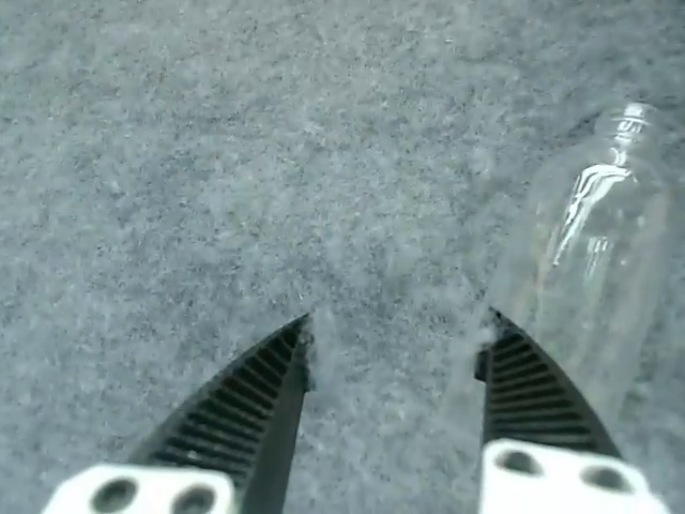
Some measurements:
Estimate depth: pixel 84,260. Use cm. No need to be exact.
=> 20 centimetres
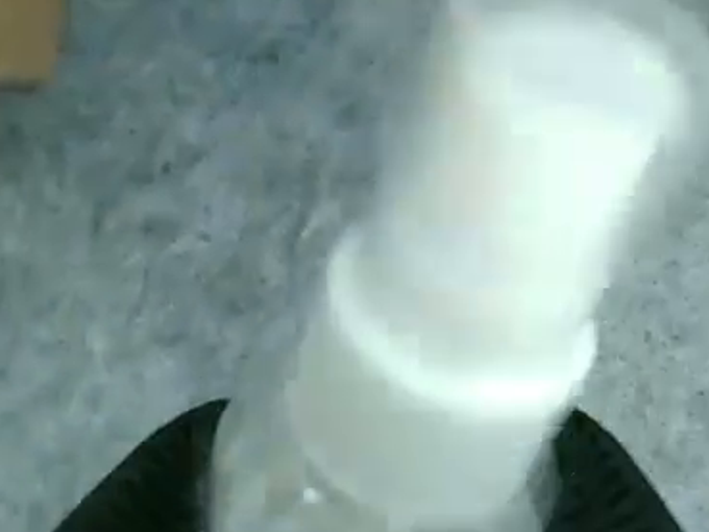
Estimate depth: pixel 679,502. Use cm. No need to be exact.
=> 18 centimetres
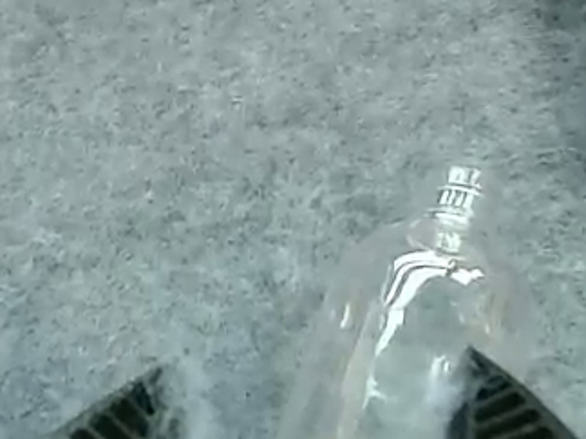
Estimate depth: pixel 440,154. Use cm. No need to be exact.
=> 21 centimetres
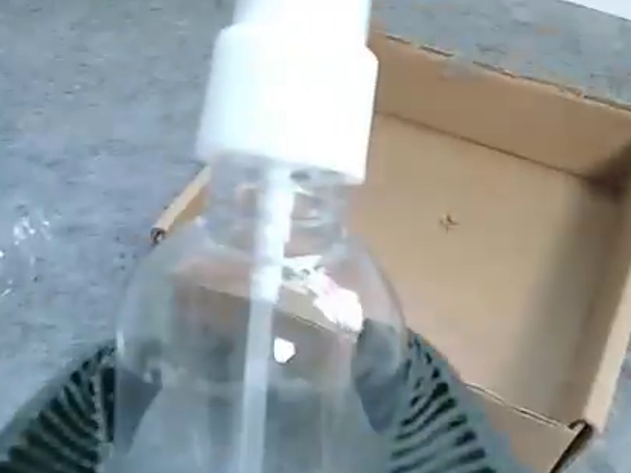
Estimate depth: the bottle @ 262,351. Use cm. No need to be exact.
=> 10 centimetres
